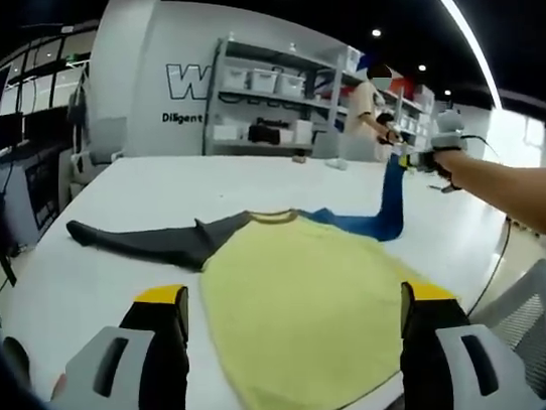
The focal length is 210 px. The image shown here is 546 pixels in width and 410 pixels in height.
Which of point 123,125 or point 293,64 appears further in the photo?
point 293,64

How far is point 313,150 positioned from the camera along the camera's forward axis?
2508 mm

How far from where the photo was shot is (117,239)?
309 mm

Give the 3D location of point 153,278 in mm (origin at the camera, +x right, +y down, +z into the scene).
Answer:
(-180, 111, 270)

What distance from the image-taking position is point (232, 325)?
22.1 cm

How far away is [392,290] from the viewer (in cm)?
28.5

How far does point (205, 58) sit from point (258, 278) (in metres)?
2.74

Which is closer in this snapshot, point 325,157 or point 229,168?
point 229,168

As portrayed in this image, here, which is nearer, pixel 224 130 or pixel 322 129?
pixel 224 130

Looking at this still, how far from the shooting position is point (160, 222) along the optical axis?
1.375ft

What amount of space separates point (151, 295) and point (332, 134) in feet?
8.44

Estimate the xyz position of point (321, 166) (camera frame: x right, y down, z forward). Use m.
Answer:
(0.268, -0.211, 1.148)

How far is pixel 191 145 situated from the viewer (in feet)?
8.18

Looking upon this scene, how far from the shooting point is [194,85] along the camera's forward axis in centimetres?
220.1

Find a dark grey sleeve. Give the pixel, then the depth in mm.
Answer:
(141, 240), 330 mm

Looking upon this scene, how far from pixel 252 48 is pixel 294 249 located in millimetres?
2342

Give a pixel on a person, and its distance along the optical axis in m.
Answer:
(365, 116), 1.446 m

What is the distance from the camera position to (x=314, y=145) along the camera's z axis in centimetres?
250.2

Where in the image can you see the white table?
(100, 256)

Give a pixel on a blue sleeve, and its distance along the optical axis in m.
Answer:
[368, 220], 0.525 m

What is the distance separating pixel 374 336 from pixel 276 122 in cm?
295.4
